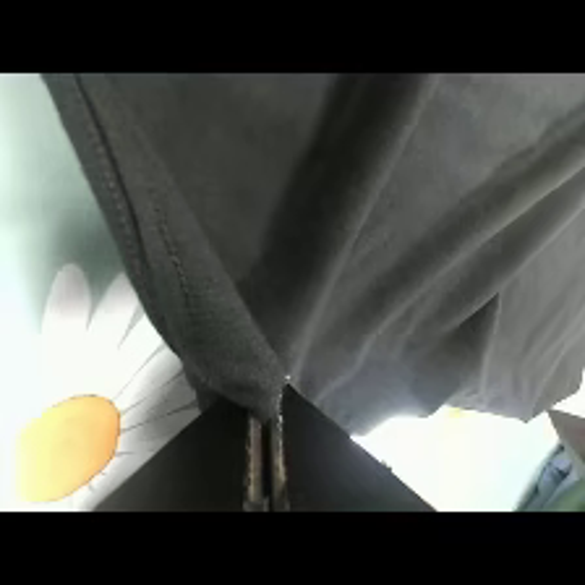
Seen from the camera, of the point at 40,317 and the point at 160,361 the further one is the point at 160,361.
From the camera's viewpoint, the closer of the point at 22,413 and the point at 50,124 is the point at 50,124.
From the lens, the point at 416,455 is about 40.5 centimeters away.
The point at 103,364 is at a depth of 19.4 centimeters.
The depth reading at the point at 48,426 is 18.8 centimeters.
